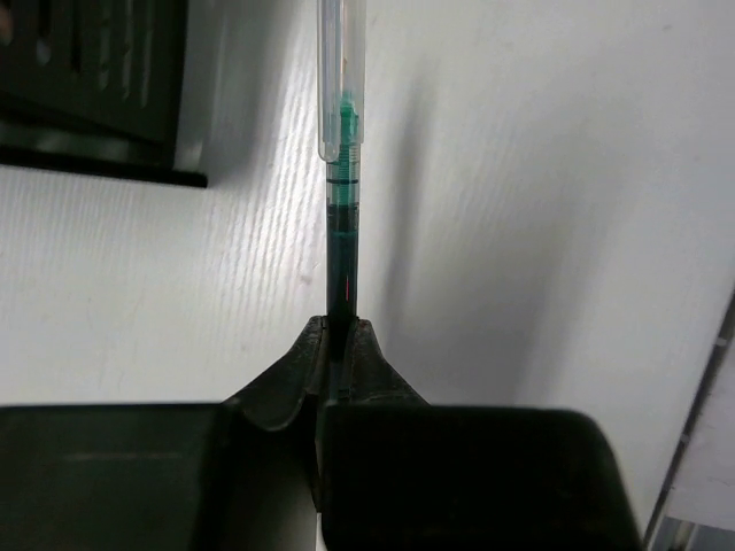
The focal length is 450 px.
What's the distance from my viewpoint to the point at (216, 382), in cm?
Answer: 23.6
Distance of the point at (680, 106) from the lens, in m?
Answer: 0.205
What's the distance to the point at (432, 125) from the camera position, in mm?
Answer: 212
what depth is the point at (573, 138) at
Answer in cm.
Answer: 20.9
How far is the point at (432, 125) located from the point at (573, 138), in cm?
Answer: 6.6
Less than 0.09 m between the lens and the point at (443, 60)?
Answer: no
